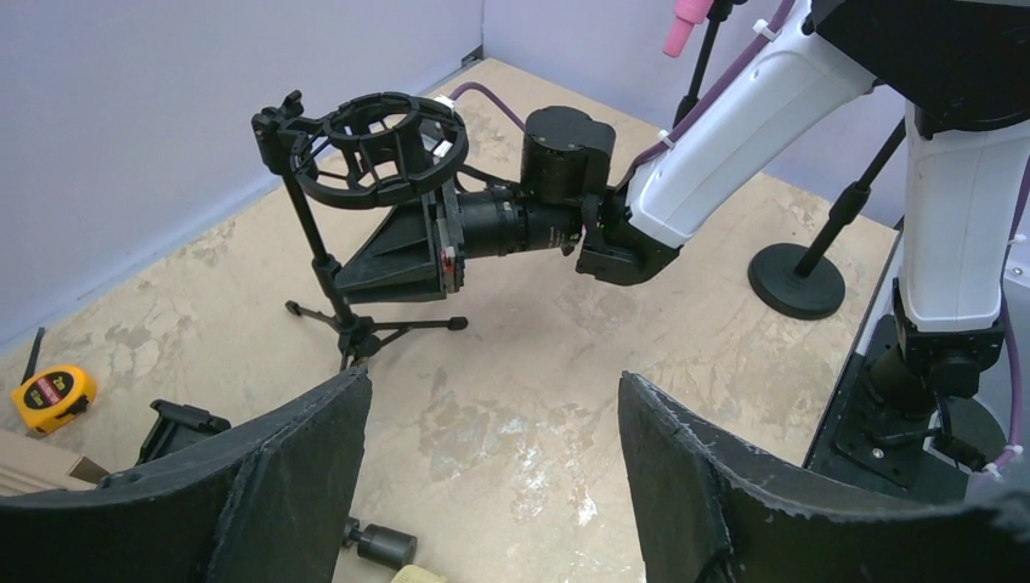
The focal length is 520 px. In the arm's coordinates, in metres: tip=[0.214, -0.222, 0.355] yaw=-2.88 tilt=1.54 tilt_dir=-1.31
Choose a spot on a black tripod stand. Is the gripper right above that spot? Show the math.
Black tripod stand: pixel (322, 255)
Spot straight below the gripper: below the picture
Offset right in the picture ≈ -0.146 m
Offset up in the picture ≈ 0.207 m
Picture right, in the arm's axes = (cos(yaw), sin(yaw)) = (cos(-2.88), sin(-2.88)) = (-0.966, -0.259)
Picture up, in the arm's axes = (-sin(yaw), cos(yaw)) = (0.259, -0.966)
Move = offset right · picture right + offset up · picture up = -0.146 · (-0.966, -0.259) + 0.207 · (0.259, -0.966) = (0.195, -0.162) m
Goal = tip + move = (0.214, -0.222) + (0.195, -0.162) = (0.409, -0.384) m
Length of the move = √(0.195² + (-0.162)²) = 0.254 m
Lined up (within 0.02 m)? 0.254 ≥ 0.02, so no
